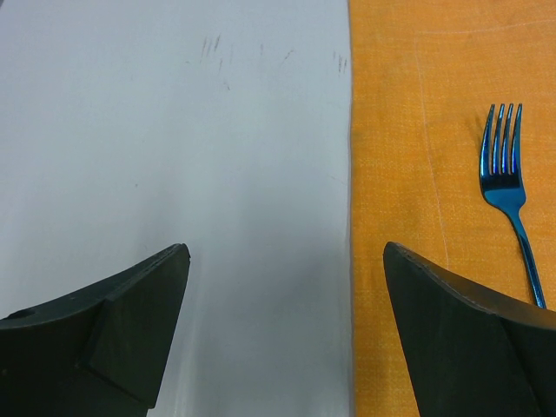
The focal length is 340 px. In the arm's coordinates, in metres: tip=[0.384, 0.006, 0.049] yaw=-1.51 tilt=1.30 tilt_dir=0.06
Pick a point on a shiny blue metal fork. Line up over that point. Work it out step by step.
Shiny blue metal fork: at (502, 188)
Going straight down, the gripper lands at: (284, 271)
Gap right in the image: about 0.122 m
Gap up in the image: about 0.044 m
Image right, in the arm's axes = (cos(yaw), sin(yaw)) = (cos(-1.51), sin(-1.51)) = (0.061, -0.998)
Image up, in the arm's axes = (-sin(yaw), cos(yaw)) = (0.998, 0.061)
Move = gap right * image right + gap up * image up = 0.122 * (0.061, -0.998) + 0.044 * (0.998, 0.061) = (0.051, -0.119) m
Target = tip + move = (0.384, 0.006) + (0.051, -0.119) = (0.435, -0.113) m
Length of the move = sqrt(0.051^2 + (-0.119)^2) = 0.129 m
Lined up already (within 0.02 m)? 0.129 >= 0.02, so no
